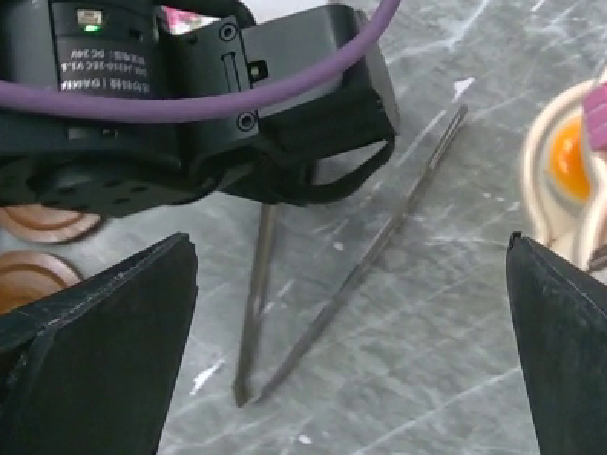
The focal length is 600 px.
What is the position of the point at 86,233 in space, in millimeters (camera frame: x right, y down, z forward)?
(-168, 4, 493)

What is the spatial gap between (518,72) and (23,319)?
44.8 centimetres

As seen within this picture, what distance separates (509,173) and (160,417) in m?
0.38

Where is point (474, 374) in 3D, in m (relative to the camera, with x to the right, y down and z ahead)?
(0.126, 0.108, 0.444)

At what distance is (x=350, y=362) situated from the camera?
45.7 centimetres

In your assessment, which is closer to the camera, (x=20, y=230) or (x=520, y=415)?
(x=520, y=415)

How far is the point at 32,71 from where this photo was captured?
0.19 m

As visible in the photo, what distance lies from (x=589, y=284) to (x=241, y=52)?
16.7cm

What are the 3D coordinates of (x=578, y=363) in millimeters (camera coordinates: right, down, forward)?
(44, 22, 95)

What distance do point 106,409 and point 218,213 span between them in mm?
380

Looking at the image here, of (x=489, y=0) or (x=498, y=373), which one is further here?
(x=489, y=0)

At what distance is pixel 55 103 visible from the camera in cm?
17.8

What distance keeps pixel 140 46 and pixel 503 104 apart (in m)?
0.34

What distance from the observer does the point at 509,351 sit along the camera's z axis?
1.451 feet

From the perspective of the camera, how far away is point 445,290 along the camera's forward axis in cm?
45.4

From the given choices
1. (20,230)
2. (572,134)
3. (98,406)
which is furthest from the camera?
(20,230)

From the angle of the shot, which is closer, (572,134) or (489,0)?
(572,134)

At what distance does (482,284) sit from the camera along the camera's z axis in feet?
1.48

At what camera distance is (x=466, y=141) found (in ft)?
1.52

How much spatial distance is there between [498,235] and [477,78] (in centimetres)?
12.8

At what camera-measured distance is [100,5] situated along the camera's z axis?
0.641 feet

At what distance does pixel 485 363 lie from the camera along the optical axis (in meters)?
0.44

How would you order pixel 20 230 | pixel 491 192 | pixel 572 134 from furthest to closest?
1. pixel 20 230
2. pixel 491 192
3. pixel 572 134
